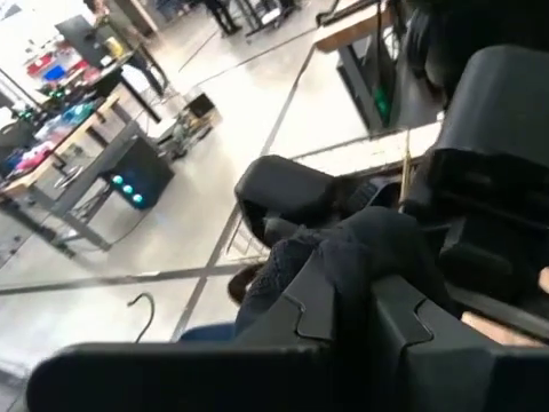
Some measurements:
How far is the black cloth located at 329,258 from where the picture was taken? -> 8.8 centimetres
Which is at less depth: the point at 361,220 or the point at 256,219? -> The point at 361,220
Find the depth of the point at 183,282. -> 247.7 centimetres
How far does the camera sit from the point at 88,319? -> 280.2 centimetres
